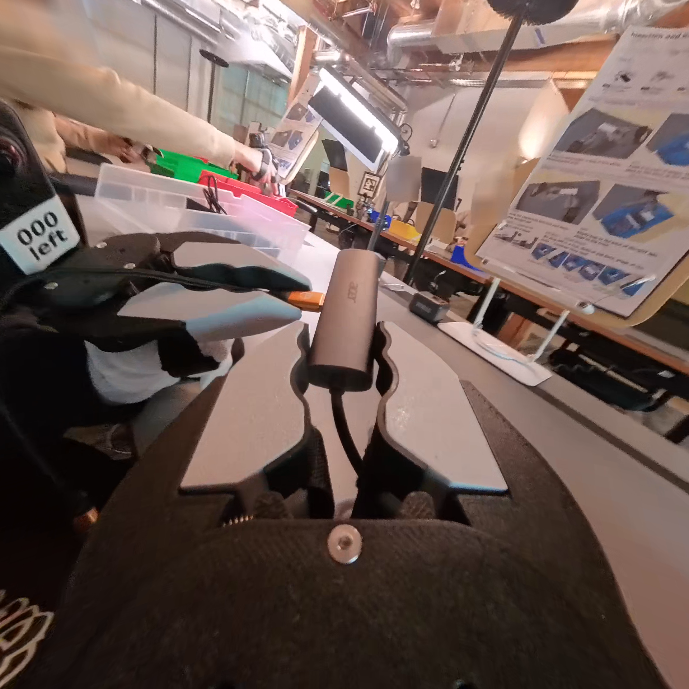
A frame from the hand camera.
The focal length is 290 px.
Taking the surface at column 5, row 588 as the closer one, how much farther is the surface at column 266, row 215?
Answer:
Something like 517 millimetres.
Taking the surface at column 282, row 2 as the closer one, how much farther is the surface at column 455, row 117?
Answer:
Something like 1232 millimetres.
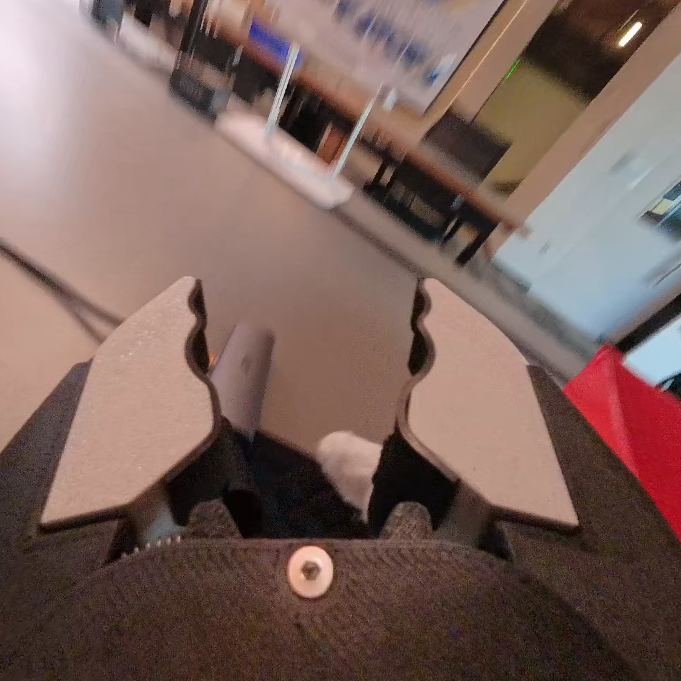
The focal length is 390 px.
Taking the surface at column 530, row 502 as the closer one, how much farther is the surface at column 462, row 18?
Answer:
Something like 401 millimetres.
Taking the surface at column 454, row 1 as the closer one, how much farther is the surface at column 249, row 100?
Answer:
Something like 1636 millimetres.
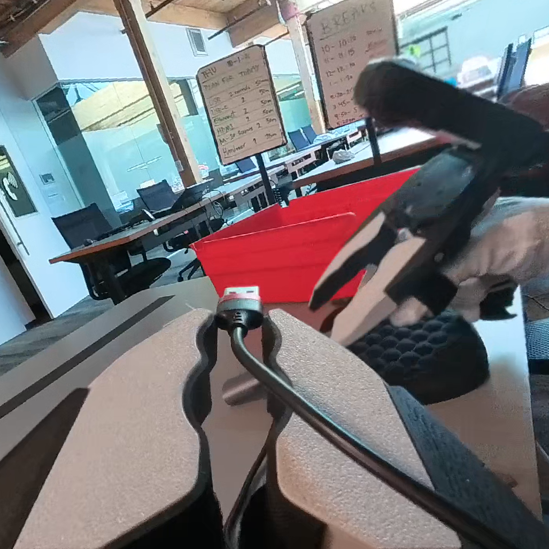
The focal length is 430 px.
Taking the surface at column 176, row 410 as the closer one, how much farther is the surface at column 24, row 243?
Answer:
Something like 4775 millimetres.
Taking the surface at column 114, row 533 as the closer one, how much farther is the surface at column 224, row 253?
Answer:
Something like 542 millimetres.
